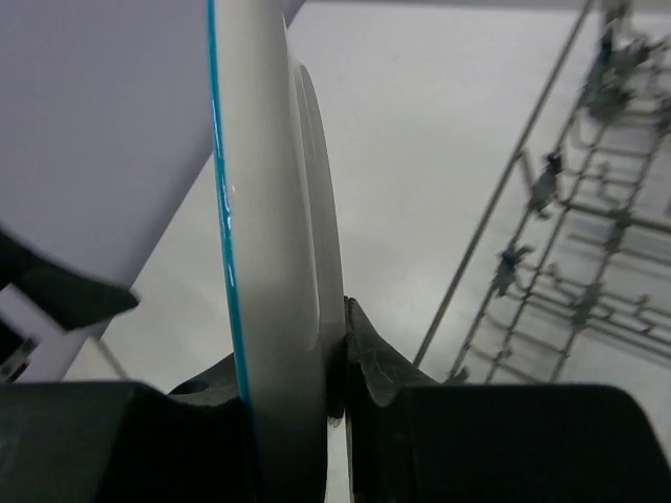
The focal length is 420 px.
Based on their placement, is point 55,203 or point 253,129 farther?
point 55,203

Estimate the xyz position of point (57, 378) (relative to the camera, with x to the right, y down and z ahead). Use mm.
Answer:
(-481, 213, 702)

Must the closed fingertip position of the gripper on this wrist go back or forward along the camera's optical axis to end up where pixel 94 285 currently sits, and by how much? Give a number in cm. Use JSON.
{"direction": "forward", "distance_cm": 12.9}

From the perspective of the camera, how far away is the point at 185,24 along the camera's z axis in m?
0.624

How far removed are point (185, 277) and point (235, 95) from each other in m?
0.613

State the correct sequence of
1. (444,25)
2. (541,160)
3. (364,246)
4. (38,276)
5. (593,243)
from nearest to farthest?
(38,276) → (593,243) → (541,160) → (364,246) → (444,25)

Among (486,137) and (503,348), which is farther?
(486,137)

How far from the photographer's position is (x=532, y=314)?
0.377m

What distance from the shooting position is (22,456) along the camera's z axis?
0.031 metres

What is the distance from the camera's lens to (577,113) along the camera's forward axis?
41.8 cm

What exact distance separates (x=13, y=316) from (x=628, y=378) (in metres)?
0.778

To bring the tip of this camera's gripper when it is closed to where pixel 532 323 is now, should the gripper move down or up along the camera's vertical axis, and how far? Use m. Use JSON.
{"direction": "down", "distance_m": 0.043}

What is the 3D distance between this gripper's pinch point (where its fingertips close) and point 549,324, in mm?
295

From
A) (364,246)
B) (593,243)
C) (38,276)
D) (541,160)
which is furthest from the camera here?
(364,246)

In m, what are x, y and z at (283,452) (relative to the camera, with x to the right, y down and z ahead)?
(-0.009, 0.033, 0.068)

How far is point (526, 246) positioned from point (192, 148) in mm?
561

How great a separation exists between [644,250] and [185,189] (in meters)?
0.660

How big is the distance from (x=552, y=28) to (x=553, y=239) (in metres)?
0.260

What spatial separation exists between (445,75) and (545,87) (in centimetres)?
12.6

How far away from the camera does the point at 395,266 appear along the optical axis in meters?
0.466

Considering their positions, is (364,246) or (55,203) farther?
(55,203)

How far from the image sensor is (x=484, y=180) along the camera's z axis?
445mm

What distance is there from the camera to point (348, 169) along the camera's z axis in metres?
0.549

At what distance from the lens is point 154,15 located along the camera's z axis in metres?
0.592

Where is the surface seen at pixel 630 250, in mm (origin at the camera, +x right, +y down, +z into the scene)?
(245, -3, 343)

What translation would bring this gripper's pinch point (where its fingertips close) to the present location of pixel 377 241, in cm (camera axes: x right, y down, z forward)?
(5.3, -3.5, 33.9)

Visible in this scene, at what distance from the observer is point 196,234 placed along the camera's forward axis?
0.657 m
